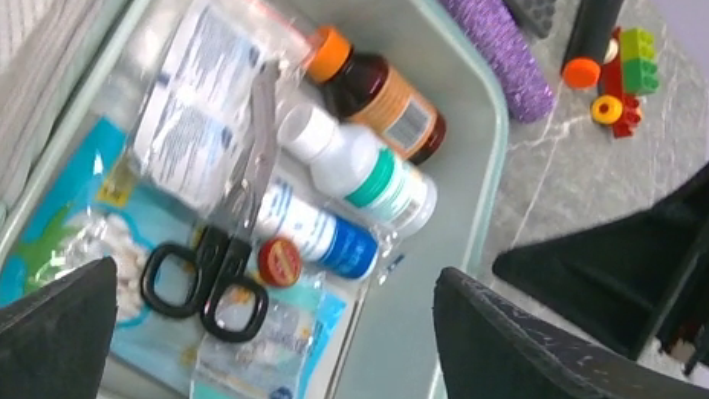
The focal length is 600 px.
(1) To grasp the brown bottle seen at 365,92, what opening width is needed in centimeters?
Solution: 3.8
(2) Set the gripper width for the white bottle seen at 355,168: how wide is it in centimeters?
Solution: 4.0
(3) What is the distance between the camera and the white bottle seen at 355,168 in centimeters?
Solution: 32.9
